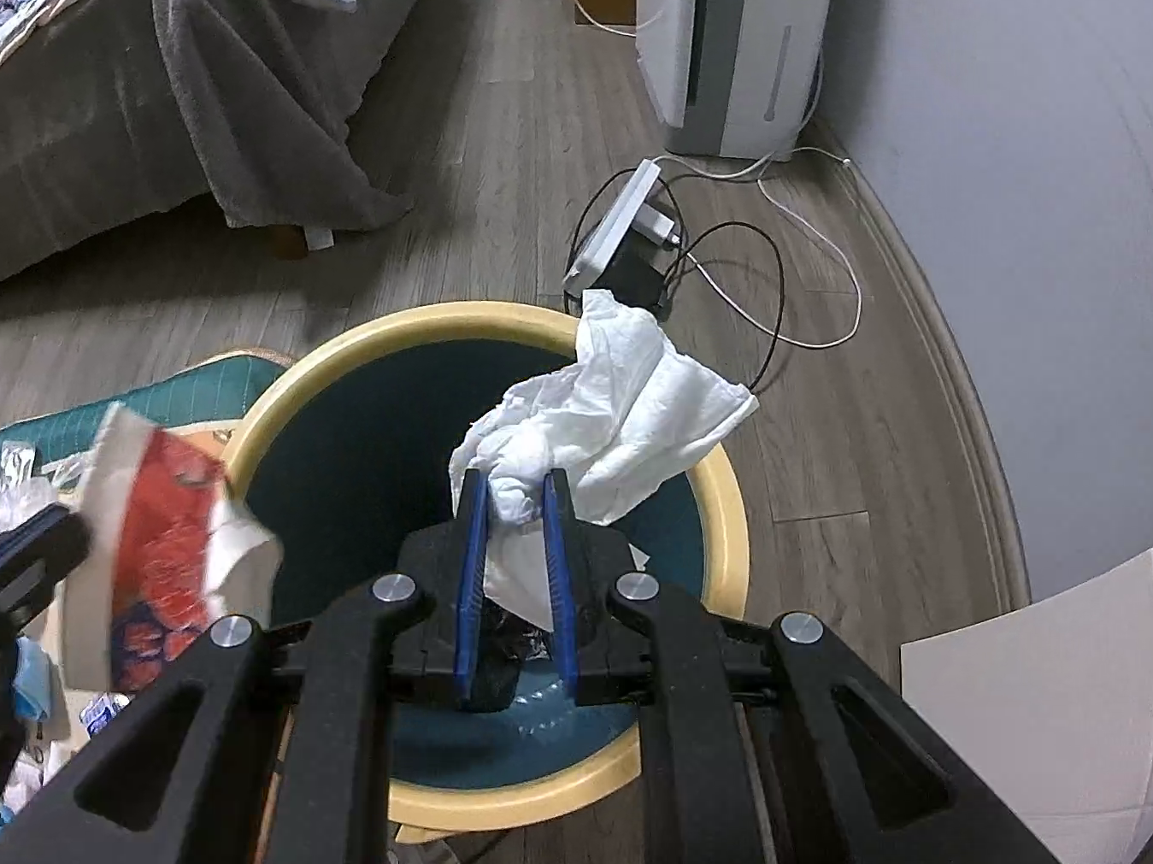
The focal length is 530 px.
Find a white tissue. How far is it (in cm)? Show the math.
Position in the image: (633, 414)
Edges: (504, 396), (634, 506)
Size in the image = sqrt((634 - 504)^2 + (506 - 396)^2) = 170 px
Physical size ≈ 4.3 cm
Distance = focal length * physical size / size in the image = 530 * 4.3 / 170 = 13.4 cm
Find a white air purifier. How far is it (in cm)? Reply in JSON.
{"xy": [743, 20], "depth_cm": 58.4}
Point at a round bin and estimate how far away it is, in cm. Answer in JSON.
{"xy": [339, 456], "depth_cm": 30.3}
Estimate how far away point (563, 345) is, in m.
0.273
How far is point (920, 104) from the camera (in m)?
0.455
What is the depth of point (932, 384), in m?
0.494
